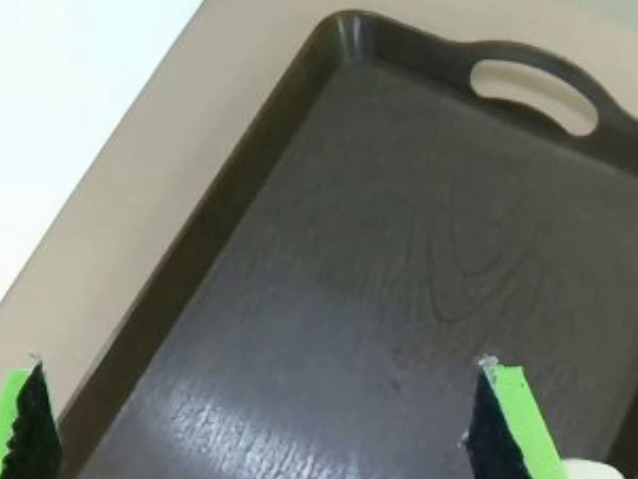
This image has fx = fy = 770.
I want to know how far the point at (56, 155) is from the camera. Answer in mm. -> about 493 millimeters
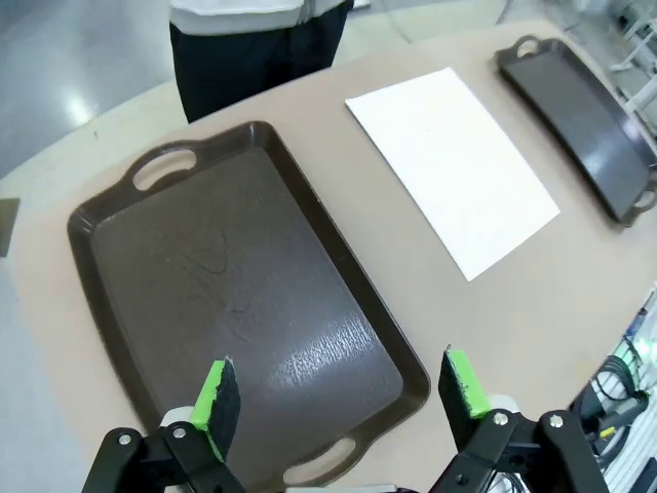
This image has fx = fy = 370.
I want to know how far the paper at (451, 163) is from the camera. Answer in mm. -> about 486 millimeters
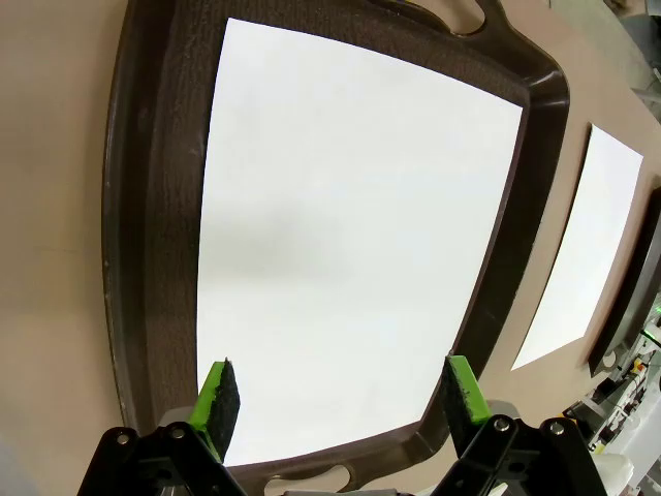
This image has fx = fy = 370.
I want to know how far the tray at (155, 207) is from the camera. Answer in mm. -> about 161 millimeters
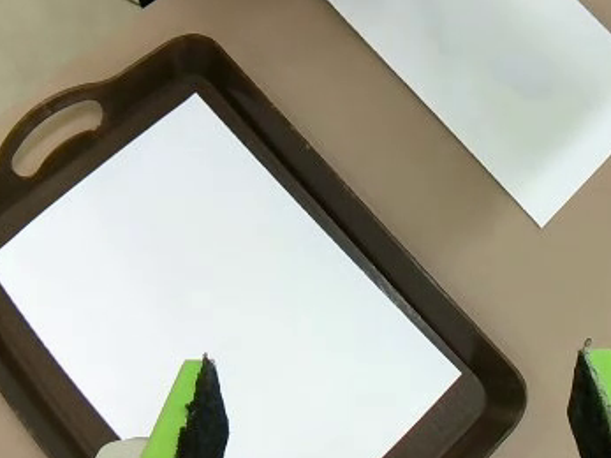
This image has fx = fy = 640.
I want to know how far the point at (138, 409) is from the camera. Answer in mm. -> about 426 millimeters
